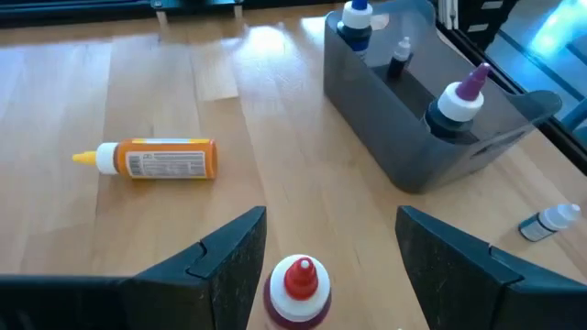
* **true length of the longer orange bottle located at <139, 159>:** 124 mm
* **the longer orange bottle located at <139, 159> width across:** 34 mm
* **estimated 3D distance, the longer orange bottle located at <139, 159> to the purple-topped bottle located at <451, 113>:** 252 mm
